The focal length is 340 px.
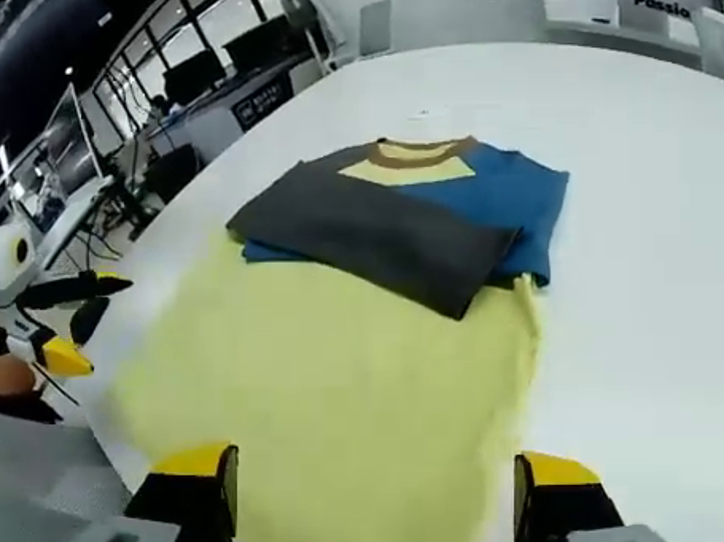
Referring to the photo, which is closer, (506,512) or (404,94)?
(506,512)

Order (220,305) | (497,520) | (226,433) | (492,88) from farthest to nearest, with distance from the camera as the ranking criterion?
(492,88) → (220,305) → (226,433) → (497,520)

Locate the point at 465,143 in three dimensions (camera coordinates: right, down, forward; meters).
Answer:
(0.115, -0.144, 0.345)

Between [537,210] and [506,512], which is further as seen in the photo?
[537,210]

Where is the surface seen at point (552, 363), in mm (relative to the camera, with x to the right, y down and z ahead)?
(110, 51, 165)

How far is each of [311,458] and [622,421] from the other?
0.587ft

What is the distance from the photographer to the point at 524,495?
0.069m

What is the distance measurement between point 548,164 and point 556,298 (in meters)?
0.170

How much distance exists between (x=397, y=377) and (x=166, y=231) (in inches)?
17.70

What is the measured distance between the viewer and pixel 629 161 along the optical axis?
26.0 centimetres

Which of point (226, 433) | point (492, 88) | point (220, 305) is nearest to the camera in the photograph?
point (226, 433)

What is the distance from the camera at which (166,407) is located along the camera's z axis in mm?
229

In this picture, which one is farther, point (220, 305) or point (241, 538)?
point (220, 305)

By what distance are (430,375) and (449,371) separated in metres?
0.012

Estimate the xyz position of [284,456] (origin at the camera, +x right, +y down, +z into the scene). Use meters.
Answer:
(-0.047, 0.111, 0.176)

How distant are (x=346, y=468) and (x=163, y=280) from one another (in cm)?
32.9

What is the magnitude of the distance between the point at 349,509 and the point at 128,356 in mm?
290

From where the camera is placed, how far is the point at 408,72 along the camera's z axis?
0.653m

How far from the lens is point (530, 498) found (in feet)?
0.210

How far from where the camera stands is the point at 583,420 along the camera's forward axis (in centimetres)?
13.7

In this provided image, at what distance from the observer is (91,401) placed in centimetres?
26.5

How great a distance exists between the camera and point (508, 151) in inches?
12.29

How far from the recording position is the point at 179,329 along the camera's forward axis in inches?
11.39
